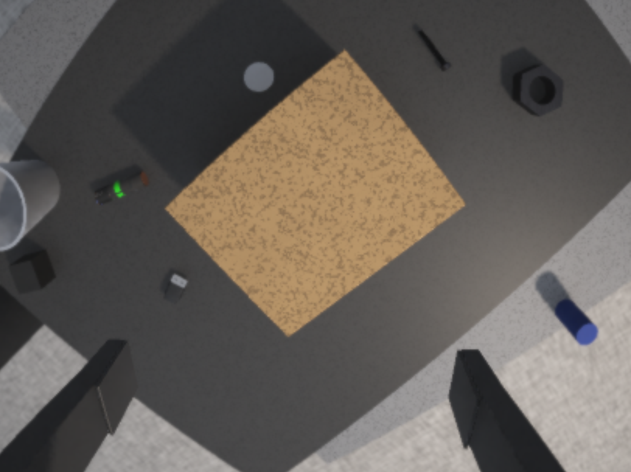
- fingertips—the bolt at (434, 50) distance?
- about 12.4 inches
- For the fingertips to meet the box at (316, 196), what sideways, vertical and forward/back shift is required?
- right by 0.1 inches, up by 0.1 inches, forward by 7.4 inches
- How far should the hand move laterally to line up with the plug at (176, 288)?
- left by 5.1 inches
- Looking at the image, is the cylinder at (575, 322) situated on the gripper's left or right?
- right
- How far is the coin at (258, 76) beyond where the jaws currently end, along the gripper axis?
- about 11.3 inches
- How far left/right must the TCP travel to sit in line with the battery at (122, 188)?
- left by 6.6 inches
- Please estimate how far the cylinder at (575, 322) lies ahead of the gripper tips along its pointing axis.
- about 9.6 inches
